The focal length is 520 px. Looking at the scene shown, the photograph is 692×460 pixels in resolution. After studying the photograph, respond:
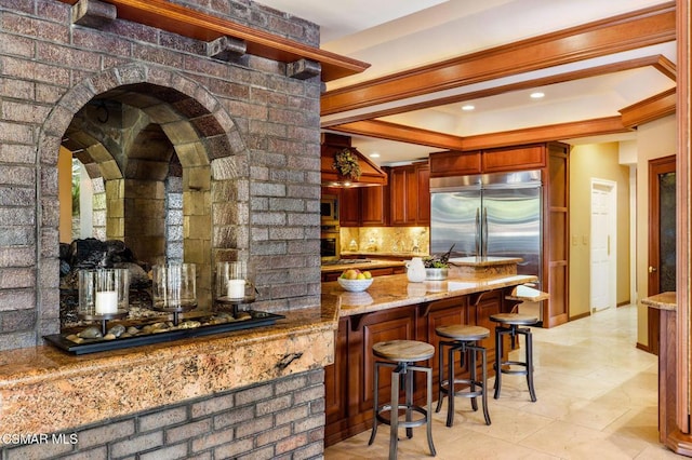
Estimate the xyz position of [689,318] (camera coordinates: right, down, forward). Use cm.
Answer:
(200, 51, 305)

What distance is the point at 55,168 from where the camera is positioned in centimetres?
198

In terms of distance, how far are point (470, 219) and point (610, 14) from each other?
165 inches

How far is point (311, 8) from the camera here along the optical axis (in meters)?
2.67

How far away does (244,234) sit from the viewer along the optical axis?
2594 millimetres

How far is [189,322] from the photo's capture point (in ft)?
7.10

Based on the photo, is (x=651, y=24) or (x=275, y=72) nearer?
(x=275, y=72)

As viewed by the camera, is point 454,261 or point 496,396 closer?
point 496,396

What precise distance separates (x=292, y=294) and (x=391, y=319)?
4.01 feet

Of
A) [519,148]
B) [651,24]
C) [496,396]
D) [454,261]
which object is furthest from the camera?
[519,148]

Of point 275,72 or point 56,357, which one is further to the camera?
point 275,72

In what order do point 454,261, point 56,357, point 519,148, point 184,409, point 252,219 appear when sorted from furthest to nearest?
point 519,148, point 454,261, point 252,219, point 184,409, point 56,357

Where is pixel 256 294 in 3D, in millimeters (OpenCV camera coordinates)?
(-448, 323, 2627)

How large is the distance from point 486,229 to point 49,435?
616 centimetres

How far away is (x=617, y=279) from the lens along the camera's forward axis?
345 inches

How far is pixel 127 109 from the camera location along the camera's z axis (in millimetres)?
3115

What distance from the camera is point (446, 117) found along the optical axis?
6.91 metres

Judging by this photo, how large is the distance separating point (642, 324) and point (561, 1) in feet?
13.4

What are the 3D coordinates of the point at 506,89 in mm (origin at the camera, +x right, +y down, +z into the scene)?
(1314, -1155, 4285)

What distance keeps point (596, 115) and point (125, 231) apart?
528 centimetres

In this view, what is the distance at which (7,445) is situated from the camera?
1.68 meters

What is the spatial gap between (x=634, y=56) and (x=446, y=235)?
169 inches

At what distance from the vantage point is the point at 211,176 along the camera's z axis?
2.74 metres
